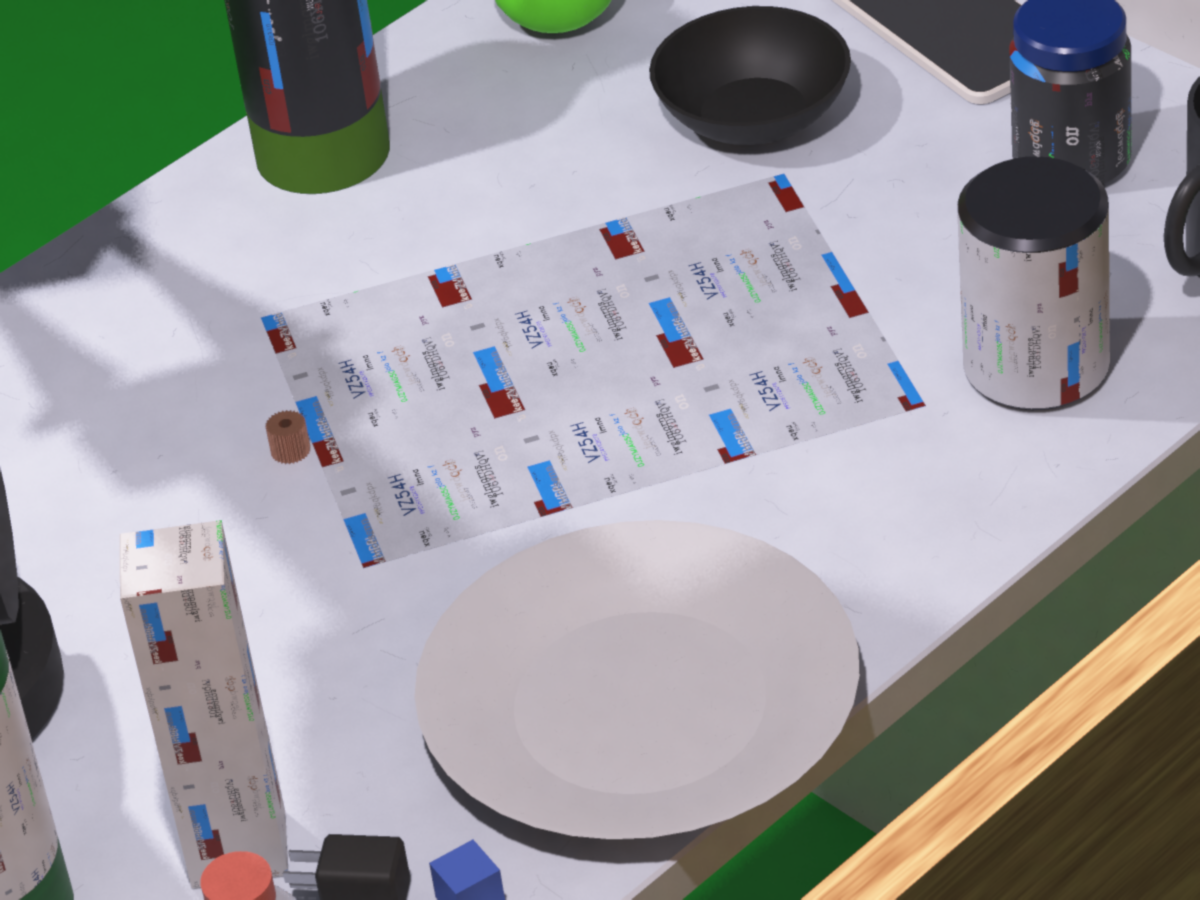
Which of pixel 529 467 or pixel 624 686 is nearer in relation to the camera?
pixel 624 686

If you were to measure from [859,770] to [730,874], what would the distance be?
12.4cm

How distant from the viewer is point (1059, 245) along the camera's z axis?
182.8 cm

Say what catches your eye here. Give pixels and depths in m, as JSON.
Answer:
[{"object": "box", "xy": [202, 694], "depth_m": 1.632}, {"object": "plate", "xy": [637, 679], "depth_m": 1.780}]

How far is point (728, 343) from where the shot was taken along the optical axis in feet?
6.436

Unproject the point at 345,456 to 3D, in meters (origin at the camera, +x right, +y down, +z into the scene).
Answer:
(-0.129, 0.003, 1.924)

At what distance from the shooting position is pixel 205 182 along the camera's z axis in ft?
6.914

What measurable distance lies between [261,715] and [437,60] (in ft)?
1.964

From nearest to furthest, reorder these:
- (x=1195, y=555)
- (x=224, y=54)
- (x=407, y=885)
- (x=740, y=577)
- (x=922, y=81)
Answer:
(x=407, y=885) → (x=740, y=577) → (x=922, y=81) → (x=1195, y=555) → (x=224, y=54)

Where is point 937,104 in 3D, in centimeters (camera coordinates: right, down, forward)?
(18.7, -19.2, 209.8)

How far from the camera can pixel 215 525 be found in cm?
161.8

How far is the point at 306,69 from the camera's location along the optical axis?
2.033 meters

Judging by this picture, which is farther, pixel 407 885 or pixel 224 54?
pixel 224 54

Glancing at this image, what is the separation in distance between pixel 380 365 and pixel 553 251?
12.3 cm

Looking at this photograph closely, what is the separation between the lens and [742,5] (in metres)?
2.185

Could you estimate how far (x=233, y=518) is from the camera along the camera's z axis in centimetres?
189.7

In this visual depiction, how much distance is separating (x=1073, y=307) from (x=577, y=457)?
260 mm

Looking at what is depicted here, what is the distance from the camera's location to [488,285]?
2016 millimetres
